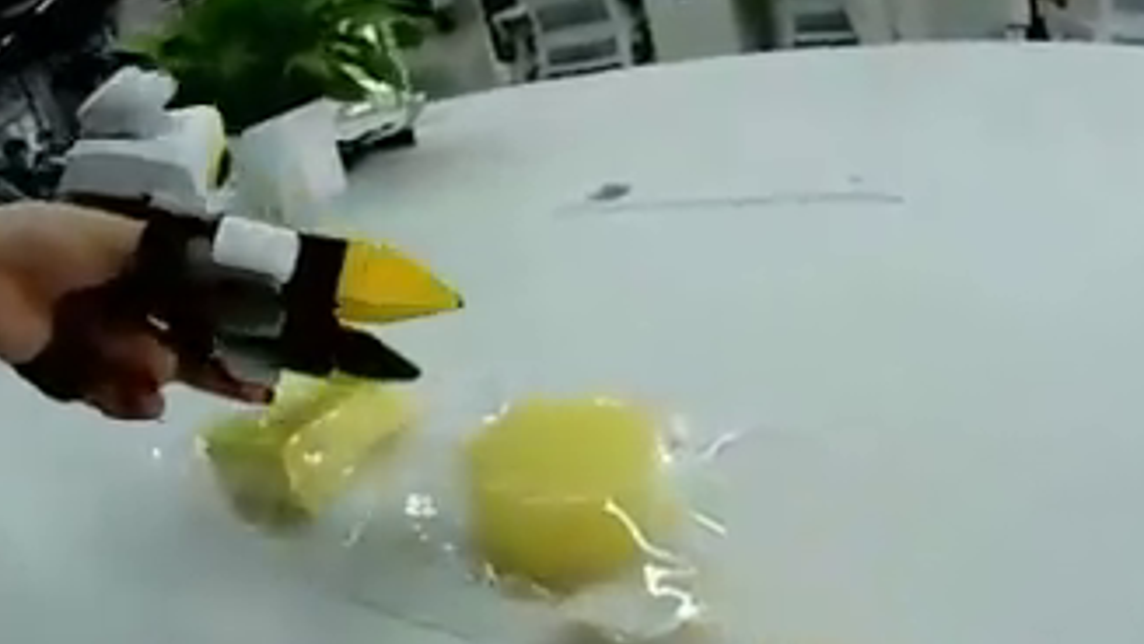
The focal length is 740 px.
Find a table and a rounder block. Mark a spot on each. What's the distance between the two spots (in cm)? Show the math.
Table: at (1114, 439), depth ≈ 24.5 cm
Rounder block: at (565, 491), depth ≈ 26.5 cm
Offset in the image plane ≈ 23.2 cm
Depth offset = 26.5 - 24.5 = 2.0 cm
Distance = sqrt(offset in the image plane^2 + depth offset^2) = sqrt(23.2^2 + 2.0^2) = 23.3 cm
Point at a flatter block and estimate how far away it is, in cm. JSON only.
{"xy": [306, 453], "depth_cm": 35.1}
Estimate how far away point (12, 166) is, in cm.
481.9
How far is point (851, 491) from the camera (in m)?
0.274
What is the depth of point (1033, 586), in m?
0.207
